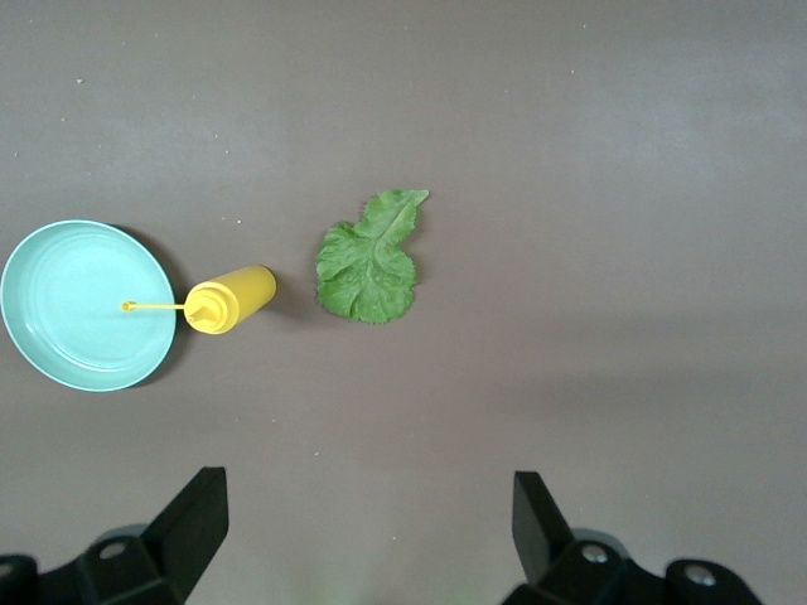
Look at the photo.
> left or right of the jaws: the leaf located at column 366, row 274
left
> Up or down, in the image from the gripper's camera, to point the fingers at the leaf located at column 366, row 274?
up
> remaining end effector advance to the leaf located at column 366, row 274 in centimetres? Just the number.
39.9
